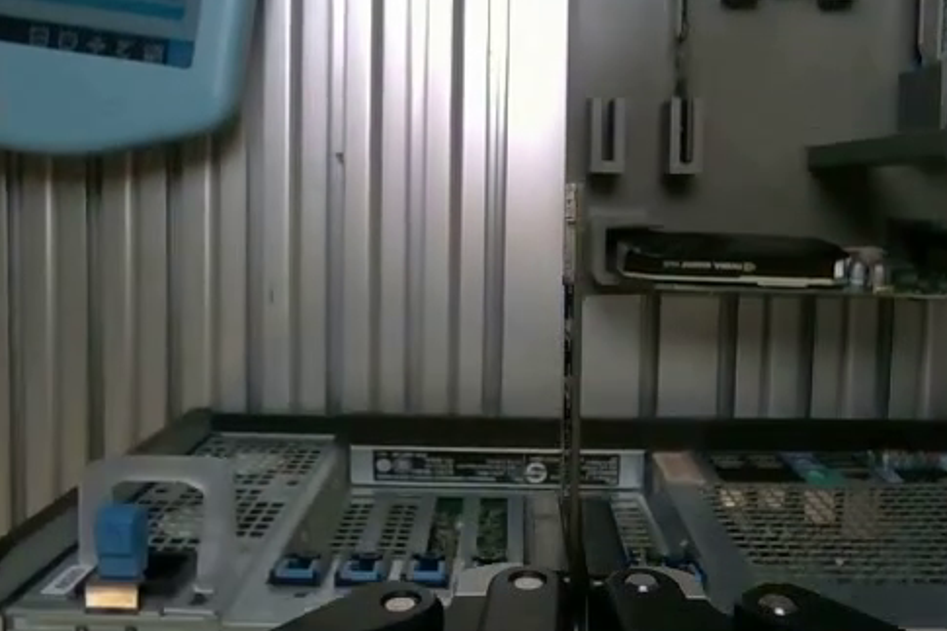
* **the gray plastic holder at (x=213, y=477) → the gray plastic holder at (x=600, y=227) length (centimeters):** 18.6
